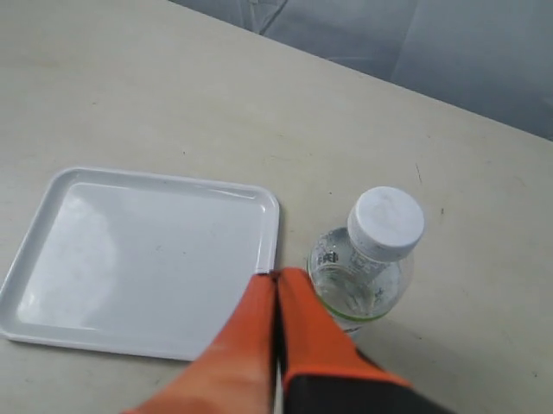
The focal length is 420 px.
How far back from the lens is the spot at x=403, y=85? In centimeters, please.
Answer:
Close to 71.0 cm.
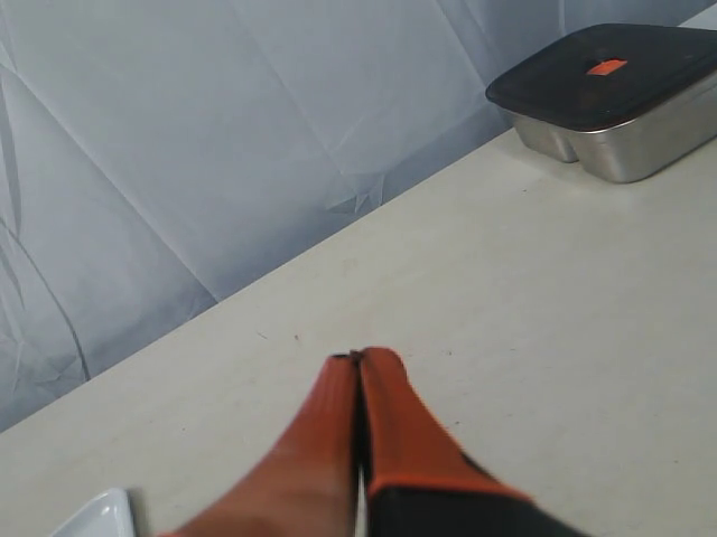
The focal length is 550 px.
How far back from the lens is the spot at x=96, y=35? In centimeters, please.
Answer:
Close to 62.6 cm.
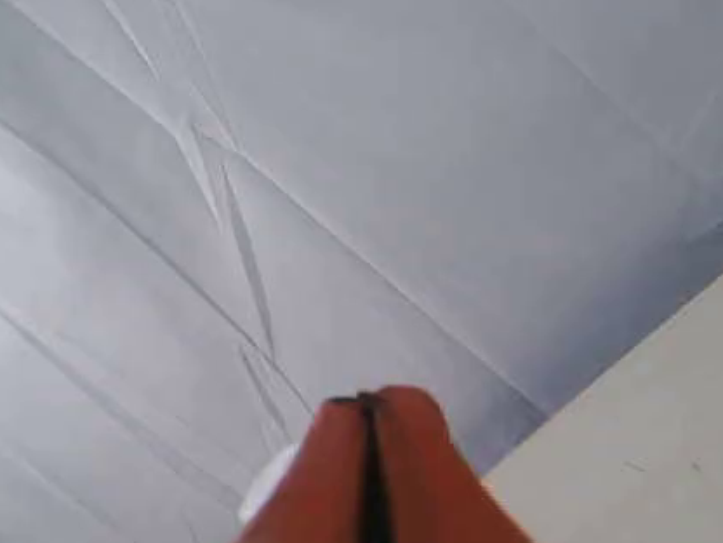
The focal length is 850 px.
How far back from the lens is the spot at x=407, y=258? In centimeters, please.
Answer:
Close to 77.7 cm.
